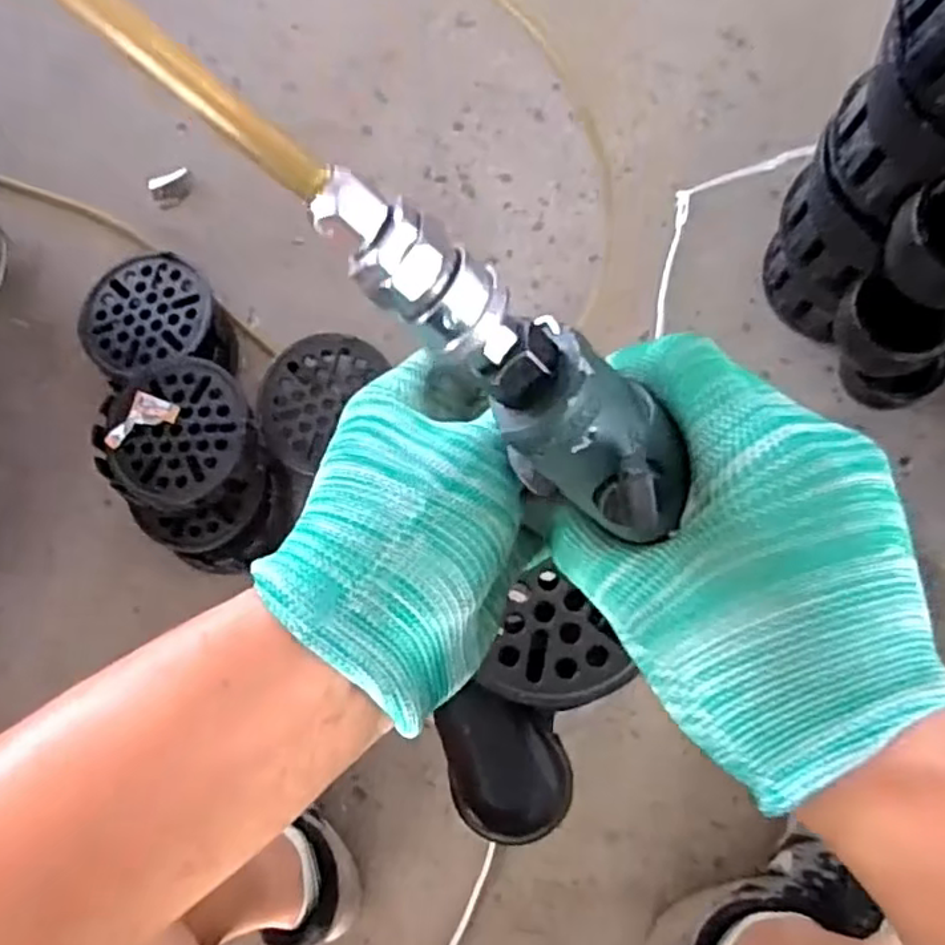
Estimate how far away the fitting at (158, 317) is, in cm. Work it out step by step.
Opposite edges: (77, 333), (235, 334)
Physical size ≈ 16.0 cm
Size in pixels = √((235 − 77)² + (334 − 333)²) = 158 px
Focal length ≈ 770 px
Depth = focal length × physical size ÷ size in pixels = 770 × 16.0 ÷ 158 = 78.0 cm
